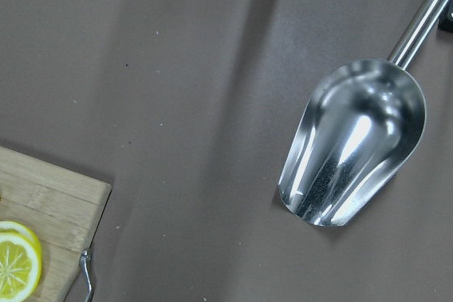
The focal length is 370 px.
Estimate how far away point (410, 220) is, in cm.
33.9
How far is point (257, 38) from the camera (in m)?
0.36
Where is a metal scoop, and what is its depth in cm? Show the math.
Pixel: (361, 125)
Edge pixels: (318, 85), (423, 129)
Span in pixels = √((423 - 318)² + (129 - 85)²) = 114 px
True span ≈ 9.4 cm
Depth = focal length · true span / span in pixels = 370 · 9.4 / 114 = 30.5 cm
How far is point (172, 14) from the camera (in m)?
0.36
